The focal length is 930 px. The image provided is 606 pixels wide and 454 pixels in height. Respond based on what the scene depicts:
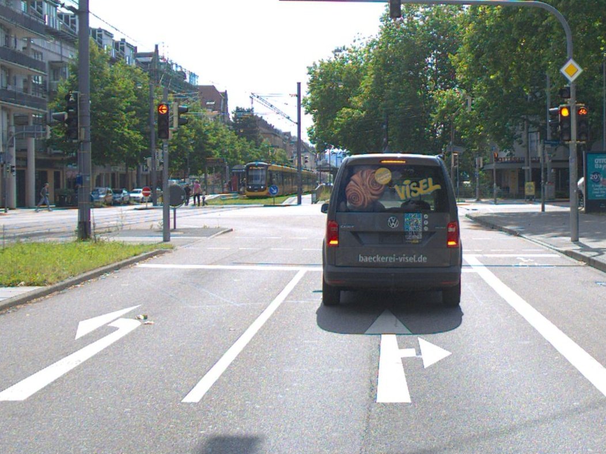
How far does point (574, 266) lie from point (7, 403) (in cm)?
1215

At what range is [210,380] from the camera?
7.31 m

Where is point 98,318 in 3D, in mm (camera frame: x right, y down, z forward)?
(-2240, 958, 10675)

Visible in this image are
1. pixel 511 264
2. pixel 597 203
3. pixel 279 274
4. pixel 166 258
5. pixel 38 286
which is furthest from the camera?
pixel 597 203

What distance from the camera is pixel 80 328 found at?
1006 cm

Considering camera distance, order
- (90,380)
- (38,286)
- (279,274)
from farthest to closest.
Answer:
(279,274), (38,286), (90,380)

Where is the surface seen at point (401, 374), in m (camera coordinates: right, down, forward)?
(0.79, 1.13, 7.50)

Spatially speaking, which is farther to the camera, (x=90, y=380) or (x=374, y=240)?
(x=374, y=240)

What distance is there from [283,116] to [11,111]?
2037 centimetres

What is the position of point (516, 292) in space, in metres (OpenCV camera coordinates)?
(2.98, 0.88, 12.85)

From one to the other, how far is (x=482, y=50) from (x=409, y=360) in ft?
117

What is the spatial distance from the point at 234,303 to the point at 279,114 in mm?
52805

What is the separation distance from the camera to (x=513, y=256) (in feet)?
61.5

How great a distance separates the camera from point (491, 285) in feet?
45.1

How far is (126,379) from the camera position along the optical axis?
7478mm

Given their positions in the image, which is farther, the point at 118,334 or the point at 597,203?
the point at 597,203

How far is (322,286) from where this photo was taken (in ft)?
45.0

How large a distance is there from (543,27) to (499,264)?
23.1m

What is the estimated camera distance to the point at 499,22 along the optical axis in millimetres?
42896

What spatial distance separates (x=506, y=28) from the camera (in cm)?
4115

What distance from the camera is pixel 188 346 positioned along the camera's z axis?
350 inches

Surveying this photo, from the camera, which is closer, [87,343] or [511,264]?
[87,343]

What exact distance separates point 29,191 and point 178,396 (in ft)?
228
